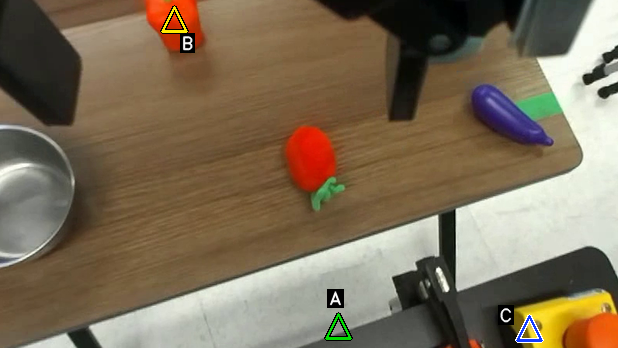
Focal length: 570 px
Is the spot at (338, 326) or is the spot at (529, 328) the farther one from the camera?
The spot at (338, 326)

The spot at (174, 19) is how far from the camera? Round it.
0.52 m

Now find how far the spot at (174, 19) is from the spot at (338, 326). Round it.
0.79 m

